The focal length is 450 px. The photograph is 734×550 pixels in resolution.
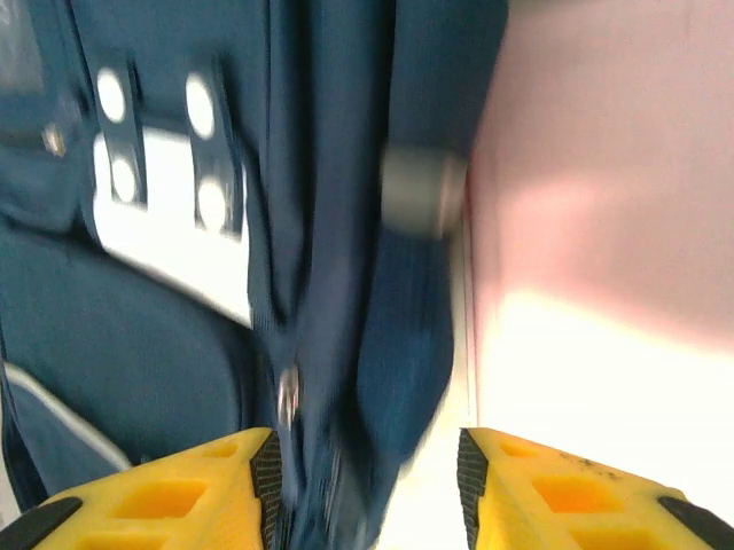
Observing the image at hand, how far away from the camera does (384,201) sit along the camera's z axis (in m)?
0.123

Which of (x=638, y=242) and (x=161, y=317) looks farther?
(x=161, y=317)

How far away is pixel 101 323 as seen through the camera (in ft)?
0.779

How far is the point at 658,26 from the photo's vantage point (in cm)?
11.5

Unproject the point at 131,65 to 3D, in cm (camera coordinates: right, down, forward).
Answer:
(-9.5, -8.7, 18.0)

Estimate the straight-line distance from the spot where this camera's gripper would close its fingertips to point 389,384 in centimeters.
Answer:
4.5

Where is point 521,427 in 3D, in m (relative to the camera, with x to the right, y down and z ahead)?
(0.056, 0.054, 0.162)

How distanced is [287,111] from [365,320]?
0.221 feet

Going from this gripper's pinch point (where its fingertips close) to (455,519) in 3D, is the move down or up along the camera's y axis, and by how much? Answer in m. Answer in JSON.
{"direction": "down", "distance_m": 0.065}

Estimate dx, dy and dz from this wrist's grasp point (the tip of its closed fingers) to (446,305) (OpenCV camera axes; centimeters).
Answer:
(2.2, -2.8, 3.6)

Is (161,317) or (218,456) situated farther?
(161,317)

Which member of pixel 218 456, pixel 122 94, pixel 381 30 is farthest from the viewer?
pixel 122 94

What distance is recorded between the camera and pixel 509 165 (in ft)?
0.478

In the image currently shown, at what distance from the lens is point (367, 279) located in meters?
0.135

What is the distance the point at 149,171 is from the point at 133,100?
0.029 m

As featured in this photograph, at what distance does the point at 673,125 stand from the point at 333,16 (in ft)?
0.309

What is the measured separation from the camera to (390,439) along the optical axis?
14.2 cm

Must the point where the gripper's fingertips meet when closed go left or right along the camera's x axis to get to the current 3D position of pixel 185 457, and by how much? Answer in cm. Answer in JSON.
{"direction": "left", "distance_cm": 3.1}

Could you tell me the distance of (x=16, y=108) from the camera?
0.813ft

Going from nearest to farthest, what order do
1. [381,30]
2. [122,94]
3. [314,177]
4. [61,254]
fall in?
1. [381,30]
2. [314,177]
3. [122,94]
4. [61,254]

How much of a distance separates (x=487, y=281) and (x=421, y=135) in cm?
6.5

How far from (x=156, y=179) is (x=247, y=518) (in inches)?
6.12

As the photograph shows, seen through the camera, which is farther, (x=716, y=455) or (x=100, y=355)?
(x=100, y=355)

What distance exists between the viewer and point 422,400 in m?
0.136

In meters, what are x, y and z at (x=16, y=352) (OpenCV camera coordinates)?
(-0.240, 0.050, 0.305)

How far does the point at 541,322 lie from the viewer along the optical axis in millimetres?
150
